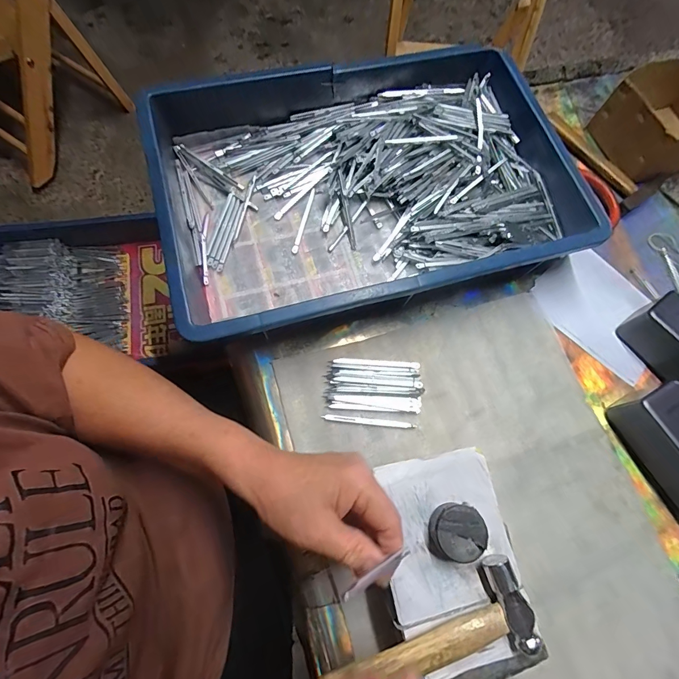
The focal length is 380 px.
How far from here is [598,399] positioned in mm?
398

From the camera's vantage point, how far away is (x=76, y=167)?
1.02m

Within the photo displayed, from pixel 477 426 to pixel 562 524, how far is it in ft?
0.38

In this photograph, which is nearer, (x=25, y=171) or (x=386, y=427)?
(x=386, y=427)

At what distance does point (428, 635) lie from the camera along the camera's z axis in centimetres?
26.2

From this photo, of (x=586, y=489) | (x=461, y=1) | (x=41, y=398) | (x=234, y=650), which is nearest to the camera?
(x=41, y=398)

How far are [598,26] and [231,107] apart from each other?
1512 mm

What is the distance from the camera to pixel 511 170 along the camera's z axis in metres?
0.43

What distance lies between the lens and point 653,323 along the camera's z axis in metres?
0.39

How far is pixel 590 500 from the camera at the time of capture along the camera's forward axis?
365mm

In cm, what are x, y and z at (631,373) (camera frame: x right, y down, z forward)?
(31.7, 3.7, 41.0)

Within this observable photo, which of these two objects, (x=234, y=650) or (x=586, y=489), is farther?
(x=234, y=650)

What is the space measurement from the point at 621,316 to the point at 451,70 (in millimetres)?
351

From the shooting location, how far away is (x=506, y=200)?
420 millimetres

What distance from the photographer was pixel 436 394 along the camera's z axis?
388 mm

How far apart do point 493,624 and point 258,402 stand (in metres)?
0.26

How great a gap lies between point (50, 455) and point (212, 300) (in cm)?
20.6

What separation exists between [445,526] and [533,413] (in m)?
0.18

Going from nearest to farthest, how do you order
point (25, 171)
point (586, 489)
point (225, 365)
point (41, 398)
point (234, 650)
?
point (41, 398), point (586, 489), point (234, 650), point (225, 365), point (25, 171)

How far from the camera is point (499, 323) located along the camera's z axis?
41.5cm

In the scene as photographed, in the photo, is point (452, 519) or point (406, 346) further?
point (406, 346)

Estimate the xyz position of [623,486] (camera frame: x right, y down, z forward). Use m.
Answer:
(0.279, 0.145, 0.371)

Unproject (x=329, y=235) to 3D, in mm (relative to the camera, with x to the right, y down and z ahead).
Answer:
(-11, -118, 428)
